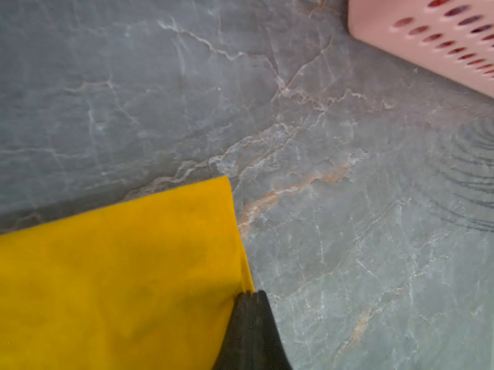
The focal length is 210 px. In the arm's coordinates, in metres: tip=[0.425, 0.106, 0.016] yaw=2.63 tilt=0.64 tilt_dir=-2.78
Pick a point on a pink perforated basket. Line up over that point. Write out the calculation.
Pink perforated basket: pixel (483, 43)
Going straight down, the gripper lands at: (246, 296)
Offset right in the picture ≈ 0.129 m
Offset up in the picture ≈ 0.129 m
Picture right, in the arm's axes = (cos(yaw), sin(yaw)) = (cos(2.63), sin(2.63)) = (-0.872, 0.490)
Picture up, in the arm's axes = (-sin(yaw), cos(yaw)) = (-0.490, -0.872)
Move = offset right * picture right + offset up * picture up = 0.129 * (-0.872, 0.490) + 0.129 * (-0.490, -0.872) = (-0.176, -0.049) m
Target = tip + move = (0.425, 0.106) + (-0.176, -0.049) = (0.249, 0.057) m
Length of the move = sqrt((-0.176)^2 + (-0.049)^2) = 0.183 m
Lined up before moving (within 0.02 m)? 0.183 >= 0.02, so no
